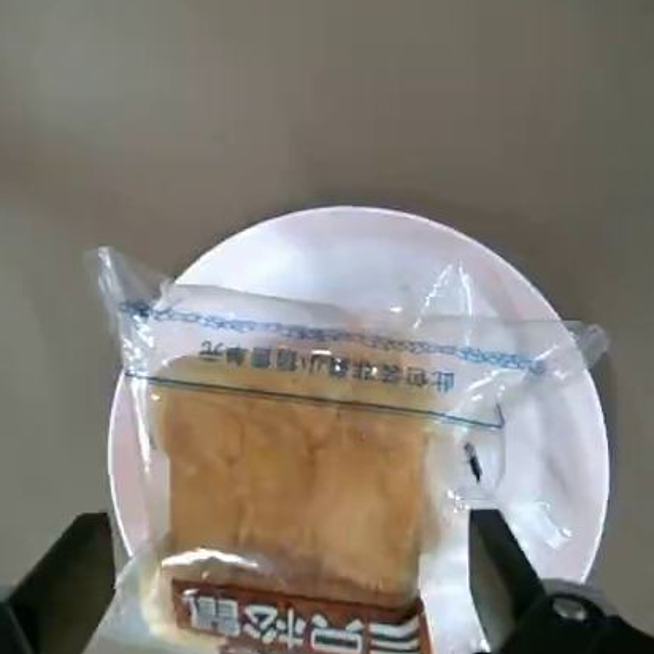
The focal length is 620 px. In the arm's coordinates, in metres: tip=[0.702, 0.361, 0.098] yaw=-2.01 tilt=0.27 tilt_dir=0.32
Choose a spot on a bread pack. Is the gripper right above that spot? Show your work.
Bread pack: at (296, 486)
Spot straight below the gripper: (314, 494)
Gap right in the picture ≈ -0.005 m
Gap up in the picture ≈ 0.002 m
Picture right, in the arm's axes = (cos(yaw), sin(yaw)) = (cos(-2.01), sin(-2.01)) = (-0.425, -0.905)
Picture up, in the arm's axes = (-sin(yaw), cos(yaw)) = (0.905, -0.425)
Move = gap right × picture right + gap up × picture up = -0.005 × (-0.425, -0.905) + 0.002 × (0.905, -0.425) = (0.004, 0.004) m
New position = tip + move = (0.702, 0.361) + (0.004, 0.004) = (0.706, 0.365) m
Distance to move = √(0.004² + 0.004²) = 0.006 m
Lined up (within 0.02 m)? 0.006 < 0.02, so yes
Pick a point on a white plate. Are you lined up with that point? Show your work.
White plate: at (572, 464)
Spot straight below the gripper: (314, 494)
Gap right in the picture ≈ 0.079 m
Gap up in the picture ≈ 0.001 m
Picture right, in the arm's axes = (cos(yaw), sin(yaw)) = (cos(-2.01), sin(-2.01)) = (-0.425, -0.905)
Picture up, in the arm's axes = (-sin(yaw), cos(yaw)) = (0.905, -0.425)
Move = gap right × picture right + gap up × picture up = 0.079 × (-0.425, -0.905) + 0.001 × (0.905, -0.425) = (-0.033, -0.072) m
New position = tip + move = (0.702, 0.361) + (-0.033, -0.072) = (0.669, 0.289) m
Distance to move = √((-0.033)² + (-0.072)²) = 0.079 m
Lined up (within 0.02 m)? 0.079 ≥ 0.02, so no
